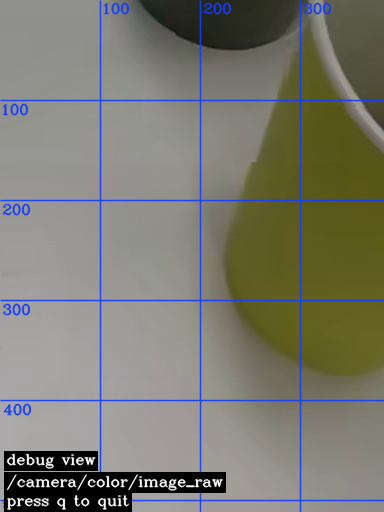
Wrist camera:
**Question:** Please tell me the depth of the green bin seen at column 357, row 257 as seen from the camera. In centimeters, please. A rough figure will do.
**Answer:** 32 cm

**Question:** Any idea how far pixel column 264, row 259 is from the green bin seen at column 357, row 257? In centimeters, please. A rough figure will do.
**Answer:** 9 cm

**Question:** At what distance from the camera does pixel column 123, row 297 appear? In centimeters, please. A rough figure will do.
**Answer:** 45 cm

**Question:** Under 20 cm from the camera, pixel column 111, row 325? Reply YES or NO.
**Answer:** NO

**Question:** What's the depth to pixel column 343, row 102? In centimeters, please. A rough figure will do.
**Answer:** 27 cm

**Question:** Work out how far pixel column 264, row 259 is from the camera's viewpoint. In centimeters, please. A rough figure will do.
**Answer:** 40 cm

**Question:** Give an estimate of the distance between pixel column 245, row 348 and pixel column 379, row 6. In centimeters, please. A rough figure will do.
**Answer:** 22 cm

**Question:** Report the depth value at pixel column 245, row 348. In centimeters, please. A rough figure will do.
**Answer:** 46 cm

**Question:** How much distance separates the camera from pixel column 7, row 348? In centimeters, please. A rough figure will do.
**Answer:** 41 cm

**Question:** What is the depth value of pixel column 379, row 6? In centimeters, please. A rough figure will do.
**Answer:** 39 cm

